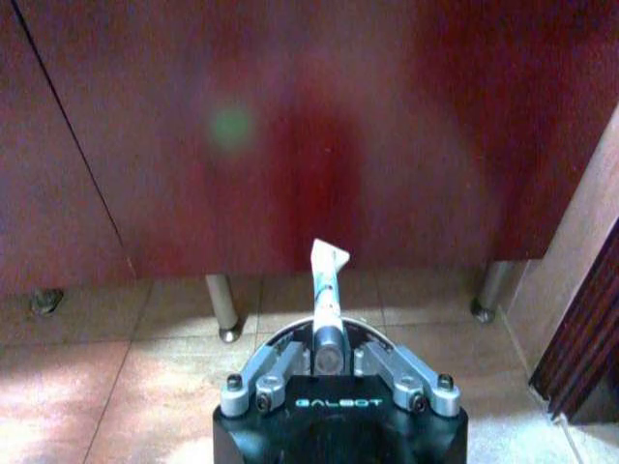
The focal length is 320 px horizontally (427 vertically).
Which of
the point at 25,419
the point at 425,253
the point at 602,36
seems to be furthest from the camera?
the point at 25,419

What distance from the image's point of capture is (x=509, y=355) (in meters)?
0.674

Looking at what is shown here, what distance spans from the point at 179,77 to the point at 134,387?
0.524m

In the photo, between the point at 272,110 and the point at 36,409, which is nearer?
the point at 272,110

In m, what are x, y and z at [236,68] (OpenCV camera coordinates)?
(-0.097, -0.164, 0.402)

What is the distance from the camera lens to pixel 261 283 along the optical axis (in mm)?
819

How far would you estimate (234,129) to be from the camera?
0.443 metres

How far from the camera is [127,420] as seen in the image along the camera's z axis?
63.3 centimetres

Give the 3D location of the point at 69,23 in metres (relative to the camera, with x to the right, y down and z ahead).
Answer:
(-0.287, -0.191, 0.370)

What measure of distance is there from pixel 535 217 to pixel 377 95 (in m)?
0.337

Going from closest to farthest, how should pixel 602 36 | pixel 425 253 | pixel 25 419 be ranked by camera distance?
pixel 602 36
pixel 425 253
pixel 25 419

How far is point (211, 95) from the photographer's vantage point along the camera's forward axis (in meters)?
0.417

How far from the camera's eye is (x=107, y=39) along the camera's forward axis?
1.245ft

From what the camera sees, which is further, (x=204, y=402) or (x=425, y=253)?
(x=204, y=402)

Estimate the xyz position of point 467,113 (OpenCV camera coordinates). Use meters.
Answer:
(0.219, -0.132, 0.441)

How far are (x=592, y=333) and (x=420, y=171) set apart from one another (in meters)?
0.329

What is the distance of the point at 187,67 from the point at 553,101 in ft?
1.634

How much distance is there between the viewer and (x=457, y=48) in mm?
398

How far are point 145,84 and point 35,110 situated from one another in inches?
6.15

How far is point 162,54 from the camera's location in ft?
1.282

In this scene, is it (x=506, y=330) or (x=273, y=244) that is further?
(x=506, y=330)

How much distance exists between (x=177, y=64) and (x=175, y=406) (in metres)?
0.505

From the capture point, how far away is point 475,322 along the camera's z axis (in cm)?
72.7
